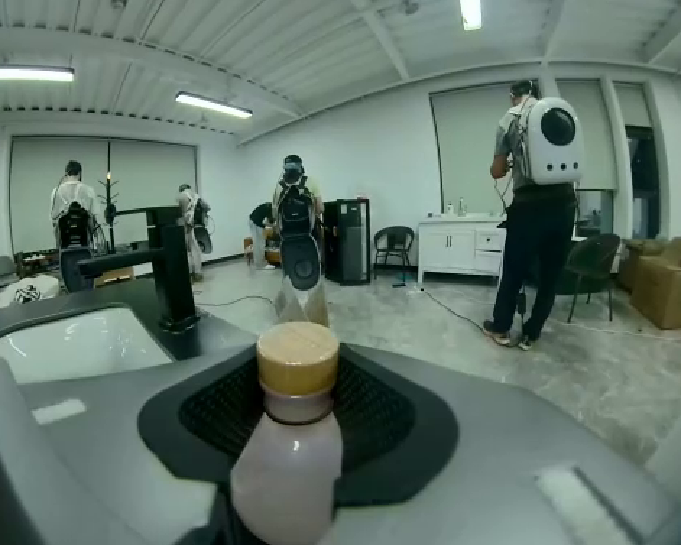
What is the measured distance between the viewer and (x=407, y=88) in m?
2.470

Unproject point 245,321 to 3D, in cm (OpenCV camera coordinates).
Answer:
(-82.8, 45.3, 181.8)

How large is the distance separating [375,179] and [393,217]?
622mm

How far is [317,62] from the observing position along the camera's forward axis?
77.50 inches

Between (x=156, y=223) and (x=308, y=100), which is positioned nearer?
(x=156, y=223)

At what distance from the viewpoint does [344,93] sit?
2671 mm

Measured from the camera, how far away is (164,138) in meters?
2.678

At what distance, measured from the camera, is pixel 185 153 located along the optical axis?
3.209m

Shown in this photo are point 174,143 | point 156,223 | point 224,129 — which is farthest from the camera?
point 224,129

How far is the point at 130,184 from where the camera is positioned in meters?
2.514

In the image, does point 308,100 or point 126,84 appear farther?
point 308,100

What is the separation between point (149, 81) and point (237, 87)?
1203 mm

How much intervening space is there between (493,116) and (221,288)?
4.236 meters

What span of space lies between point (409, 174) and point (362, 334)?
7.614ft

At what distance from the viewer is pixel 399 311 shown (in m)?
1.925

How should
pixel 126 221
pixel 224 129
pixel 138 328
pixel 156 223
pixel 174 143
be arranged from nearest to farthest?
1. pixel 156 223
2. pixel 138 328
3. pixel 126 221
4. pixel 174 143
5. pixel 224 129

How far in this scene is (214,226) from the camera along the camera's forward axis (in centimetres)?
397.7

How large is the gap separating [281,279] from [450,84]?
11.866 feet

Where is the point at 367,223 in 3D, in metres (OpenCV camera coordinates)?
(0.327, -0.566, 2.515)

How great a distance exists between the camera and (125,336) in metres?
0.274

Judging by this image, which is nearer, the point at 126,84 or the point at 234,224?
the point at 126,84

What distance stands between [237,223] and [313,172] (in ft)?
7.081

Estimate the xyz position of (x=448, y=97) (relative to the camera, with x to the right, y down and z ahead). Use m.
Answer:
(1.582, -2.301, 2.328)
